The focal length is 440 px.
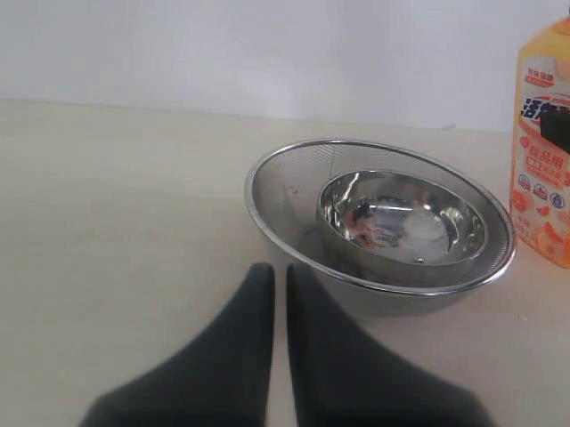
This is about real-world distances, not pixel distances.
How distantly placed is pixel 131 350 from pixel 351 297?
0.527 feet

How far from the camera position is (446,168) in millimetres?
341

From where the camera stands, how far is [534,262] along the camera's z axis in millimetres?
439

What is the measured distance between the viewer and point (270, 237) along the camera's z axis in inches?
10.20

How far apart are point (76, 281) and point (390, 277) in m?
0.247

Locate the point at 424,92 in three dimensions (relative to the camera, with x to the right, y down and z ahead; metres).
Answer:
(0.219, -0.156, 0.683)

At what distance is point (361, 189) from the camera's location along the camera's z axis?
0.335 metres

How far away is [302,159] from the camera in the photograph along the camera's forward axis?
35.0 cm

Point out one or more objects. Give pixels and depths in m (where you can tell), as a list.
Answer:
- strainer bowl [268,190]: 0.320 m
- labelled bottle [543,170]

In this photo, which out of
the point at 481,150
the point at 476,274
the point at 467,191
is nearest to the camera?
the point at 476,274

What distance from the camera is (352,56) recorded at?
0.642m

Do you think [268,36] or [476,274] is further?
[268,36]

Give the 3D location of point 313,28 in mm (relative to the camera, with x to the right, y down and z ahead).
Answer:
(43, -232, 615)

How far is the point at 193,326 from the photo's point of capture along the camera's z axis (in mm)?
328

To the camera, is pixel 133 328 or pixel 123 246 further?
pixel 123 246

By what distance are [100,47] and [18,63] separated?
0.388 ft

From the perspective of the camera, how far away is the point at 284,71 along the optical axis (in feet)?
2.129

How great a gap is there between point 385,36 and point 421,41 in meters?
0.055
